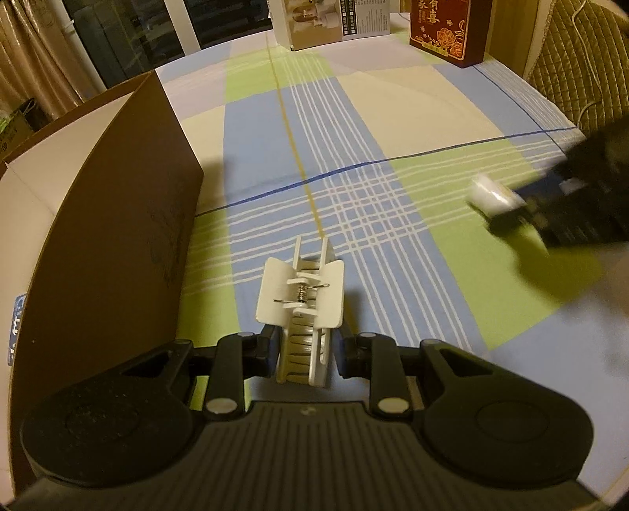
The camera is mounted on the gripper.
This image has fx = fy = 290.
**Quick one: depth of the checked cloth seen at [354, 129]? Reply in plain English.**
Seen from the camera, the checked cloth seen at [354, 129] lies at a depth of 10.6 inches.

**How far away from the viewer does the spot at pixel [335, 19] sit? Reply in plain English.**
The estimated depth of the spot at pixel [335, 19] from the camera is 14.2 inches.

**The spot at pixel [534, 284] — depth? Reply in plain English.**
The spot at pixel [534, 284] lies at roughly 6.5 inches from the camera.

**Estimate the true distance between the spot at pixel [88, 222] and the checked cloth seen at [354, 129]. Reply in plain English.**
Between the spot at pixel [88, 222] and the checked cloth seen at [354, 129], the distance is 9.5 inches.

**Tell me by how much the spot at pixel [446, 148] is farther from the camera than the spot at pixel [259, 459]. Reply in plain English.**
The depth of the spot at pixel [446, 148] exceeds that of the spot at pixel [259, 459] by 7.8 inches.

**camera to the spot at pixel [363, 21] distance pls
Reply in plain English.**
The depth at the spot at pixel [363, 21] is 14.7 inches.

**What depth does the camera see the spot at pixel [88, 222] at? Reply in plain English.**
As far as I can tell, the spot at pixel [88, 222] is 4.4 inches from the camera.

